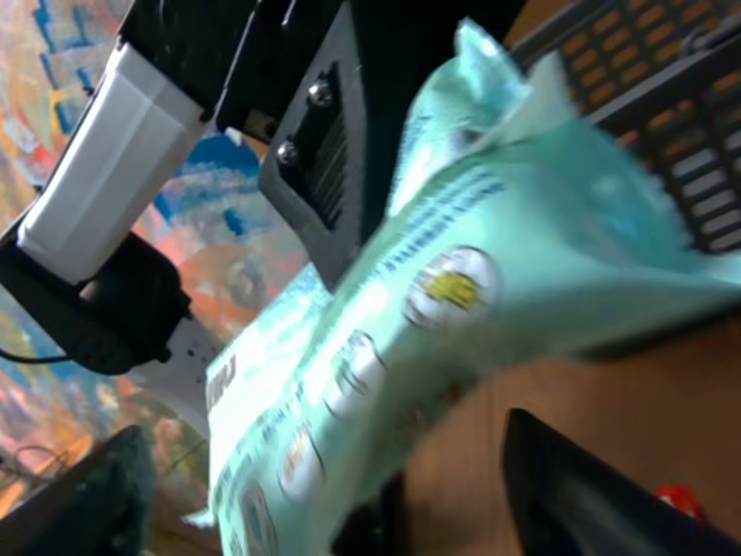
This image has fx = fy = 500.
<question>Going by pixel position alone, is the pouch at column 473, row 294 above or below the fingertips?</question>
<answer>above</answer>
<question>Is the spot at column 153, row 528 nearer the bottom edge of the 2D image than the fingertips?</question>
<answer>yes</answer>
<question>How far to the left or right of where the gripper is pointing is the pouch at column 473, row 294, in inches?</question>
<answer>right by 0.8 in</answer>
